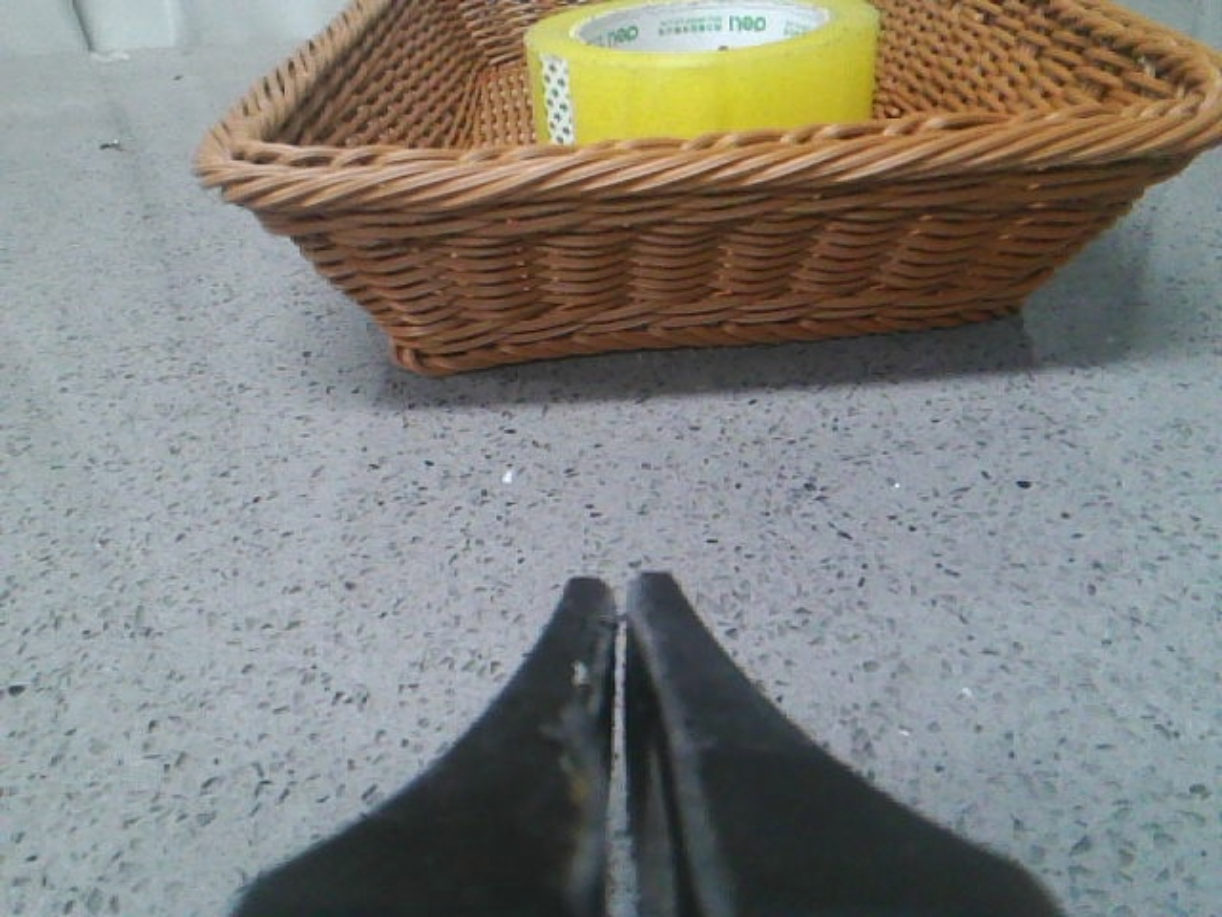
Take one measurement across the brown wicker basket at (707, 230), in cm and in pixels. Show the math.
Real size ≈ 20.0 cm
Edges: (218, 187), (1144, 187)
Size in pixels = 1144 − 218 = 926 px
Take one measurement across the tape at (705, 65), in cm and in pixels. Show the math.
Real size ≈ 10.3 cm
Edges: (529, 76), (874, 57)
Size in pixels = √((874 − 529)² + (76 − 57)²) = 346 px
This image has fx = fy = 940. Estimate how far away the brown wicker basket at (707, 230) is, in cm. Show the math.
Distance from the camera = focal length × real size / size in pixels = 940 × 20.0 / 926 = 20.3 cm
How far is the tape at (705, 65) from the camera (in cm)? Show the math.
Distance from the camera = focal length × real size / size in pixels = 940 × 10.3 / 346 = 28.0 cm
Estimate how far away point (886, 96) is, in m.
0.376
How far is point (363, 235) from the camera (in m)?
0.208
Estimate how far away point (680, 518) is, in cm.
20.3
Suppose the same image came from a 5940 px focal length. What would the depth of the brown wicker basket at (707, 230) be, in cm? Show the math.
Distance from the camera = focal length × real size / size in pixels = 5940 × 20.0 / 926 = 128.3 cm
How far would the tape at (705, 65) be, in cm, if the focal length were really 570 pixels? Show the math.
Distance from the camera = focal length × real size / size in pixels = 570 × 10.3 / 346 = 17.0 cm
